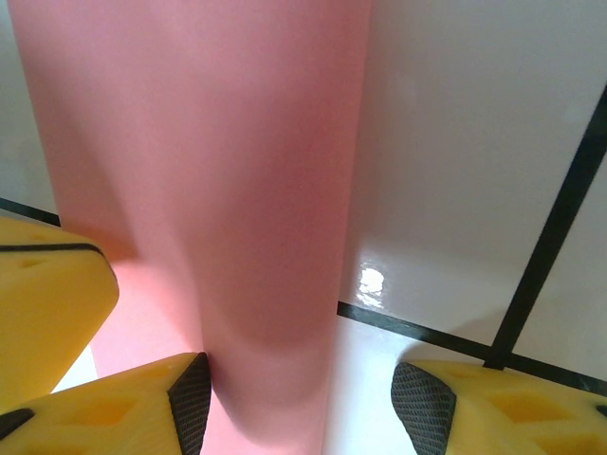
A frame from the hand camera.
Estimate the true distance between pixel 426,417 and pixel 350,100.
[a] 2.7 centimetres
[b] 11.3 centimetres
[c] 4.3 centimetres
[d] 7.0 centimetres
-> [d]
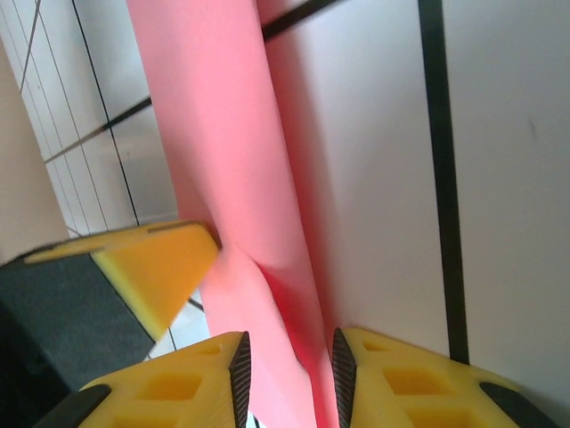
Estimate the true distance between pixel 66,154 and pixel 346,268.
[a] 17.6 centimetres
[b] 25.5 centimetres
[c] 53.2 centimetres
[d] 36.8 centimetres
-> [d]
